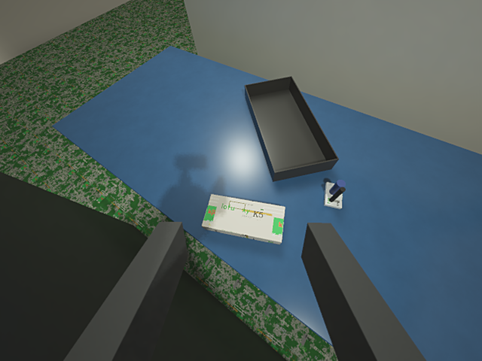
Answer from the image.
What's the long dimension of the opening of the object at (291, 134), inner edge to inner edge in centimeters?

36

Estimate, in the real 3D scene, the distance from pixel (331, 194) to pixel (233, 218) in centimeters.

26

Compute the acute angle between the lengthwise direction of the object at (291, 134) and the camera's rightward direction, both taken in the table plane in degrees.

78

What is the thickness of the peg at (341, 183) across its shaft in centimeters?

2

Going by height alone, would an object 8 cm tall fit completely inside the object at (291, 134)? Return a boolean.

False

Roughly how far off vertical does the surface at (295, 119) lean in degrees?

90

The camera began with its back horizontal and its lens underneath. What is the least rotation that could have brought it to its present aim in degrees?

28

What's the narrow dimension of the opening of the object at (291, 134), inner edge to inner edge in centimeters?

17

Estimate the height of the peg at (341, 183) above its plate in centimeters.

5

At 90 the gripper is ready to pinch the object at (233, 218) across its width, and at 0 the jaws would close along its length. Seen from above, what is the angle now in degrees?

11

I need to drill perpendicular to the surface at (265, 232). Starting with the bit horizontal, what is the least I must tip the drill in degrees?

90

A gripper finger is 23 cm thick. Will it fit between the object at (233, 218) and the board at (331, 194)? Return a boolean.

False

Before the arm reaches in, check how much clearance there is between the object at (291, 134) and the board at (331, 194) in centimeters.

4

